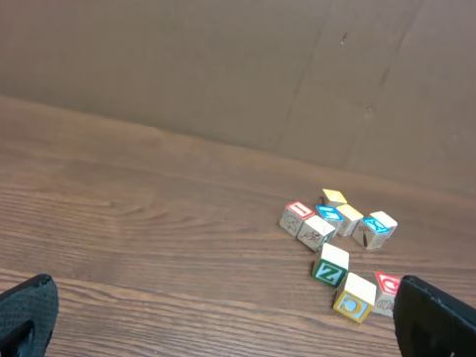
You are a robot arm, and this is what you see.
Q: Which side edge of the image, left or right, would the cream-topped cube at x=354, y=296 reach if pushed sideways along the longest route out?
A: Left.
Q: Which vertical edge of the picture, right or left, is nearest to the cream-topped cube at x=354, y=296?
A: Right.
